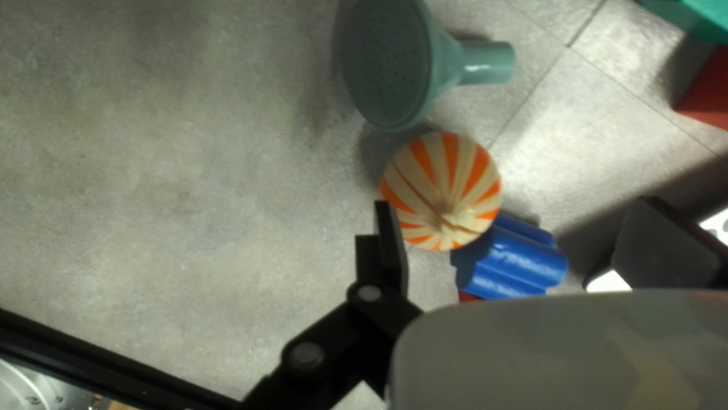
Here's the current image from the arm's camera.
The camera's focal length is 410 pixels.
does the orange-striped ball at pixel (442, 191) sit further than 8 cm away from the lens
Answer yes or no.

Yes.

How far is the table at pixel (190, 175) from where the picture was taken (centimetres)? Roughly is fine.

I'd estimate 20 cm.

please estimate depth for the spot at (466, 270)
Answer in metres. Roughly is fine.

0.20 m or so.

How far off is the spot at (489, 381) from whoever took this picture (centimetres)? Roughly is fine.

It's about 7 cm away.

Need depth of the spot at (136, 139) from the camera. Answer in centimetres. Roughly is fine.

It's about 20 cm away.

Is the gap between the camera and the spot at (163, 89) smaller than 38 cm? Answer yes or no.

Yes.

